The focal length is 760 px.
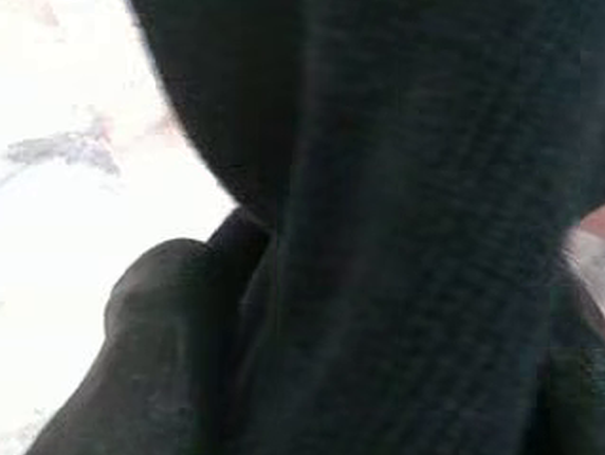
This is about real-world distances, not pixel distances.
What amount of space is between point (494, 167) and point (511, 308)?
10 millimetres

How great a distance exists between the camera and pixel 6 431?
2.494 ft

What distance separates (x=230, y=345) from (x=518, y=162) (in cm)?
3.2

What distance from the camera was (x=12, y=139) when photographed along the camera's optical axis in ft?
3.072

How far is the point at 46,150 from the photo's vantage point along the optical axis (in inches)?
36.81

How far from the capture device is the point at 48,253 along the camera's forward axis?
867 mm

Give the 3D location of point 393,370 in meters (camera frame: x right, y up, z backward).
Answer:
(0.007, -0.010, -0.055)

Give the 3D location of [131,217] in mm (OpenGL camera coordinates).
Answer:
(-205, 11, -908)

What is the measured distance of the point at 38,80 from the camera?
38.89 inches

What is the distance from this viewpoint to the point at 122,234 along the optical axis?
89.5 cm

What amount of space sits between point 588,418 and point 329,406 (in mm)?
21

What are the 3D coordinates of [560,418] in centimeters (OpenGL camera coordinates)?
(2.0, -1.5, -6.0)

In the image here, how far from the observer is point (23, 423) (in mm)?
761

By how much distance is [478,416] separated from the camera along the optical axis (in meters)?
0.054

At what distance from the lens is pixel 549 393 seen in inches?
2.43
